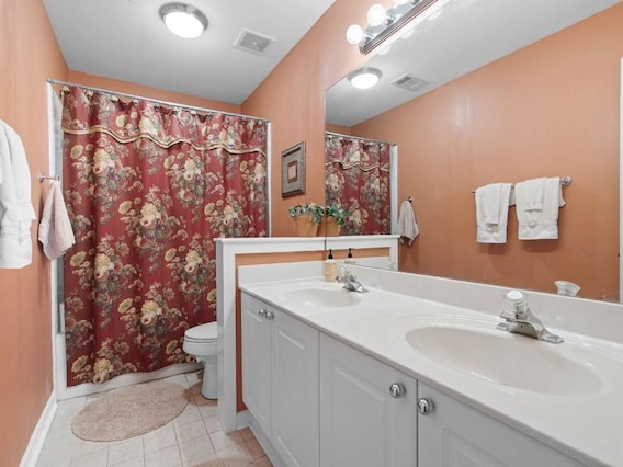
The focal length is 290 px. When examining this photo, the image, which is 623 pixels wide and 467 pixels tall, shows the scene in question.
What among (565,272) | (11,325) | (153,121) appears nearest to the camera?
(565,272)

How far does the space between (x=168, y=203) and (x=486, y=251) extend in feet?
6.71

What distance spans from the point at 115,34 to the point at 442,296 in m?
2.73

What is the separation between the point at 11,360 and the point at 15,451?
39 centimetres

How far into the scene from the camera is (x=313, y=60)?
81.3 inches

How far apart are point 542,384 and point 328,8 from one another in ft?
7.29

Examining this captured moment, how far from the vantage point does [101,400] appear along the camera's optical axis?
6.19 feet

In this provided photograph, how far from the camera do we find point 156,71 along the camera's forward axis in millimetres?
2541

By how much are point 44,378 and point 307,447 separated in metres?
1.65

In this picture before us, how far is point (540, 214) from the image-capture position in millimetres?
979

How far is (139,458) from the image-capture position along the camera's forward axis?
1406 mm

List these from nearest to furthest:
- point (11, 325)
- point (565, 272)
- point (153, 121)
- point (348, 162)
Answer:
point (565, 272)
point (11, 325)
point (348, 162)
point (153, 121)

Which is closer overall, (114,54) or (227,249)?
(227,249)

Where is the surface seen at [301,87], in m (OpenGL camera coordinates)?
(-0.08, 1.10, -2.20)

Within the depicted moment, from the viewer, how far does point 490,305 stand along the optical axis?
1063 millimetres

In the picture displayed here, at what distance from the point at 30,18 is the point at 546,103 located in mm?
2436

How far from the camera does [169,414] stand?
1748mm

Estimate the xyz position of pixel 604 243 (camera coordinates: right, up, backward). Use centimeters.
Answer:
(84, -3, -86)

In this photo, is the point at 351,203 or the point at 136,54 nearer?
the point at 351,203

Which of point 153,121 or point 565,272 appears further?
point 153,121

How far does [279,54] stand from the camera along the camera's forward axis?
2359 millimetres

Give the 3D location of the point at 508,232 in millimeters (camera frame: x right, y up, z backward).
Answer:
(701, 2, -1063)

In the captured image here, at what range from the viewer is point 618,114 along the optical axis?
824 mm
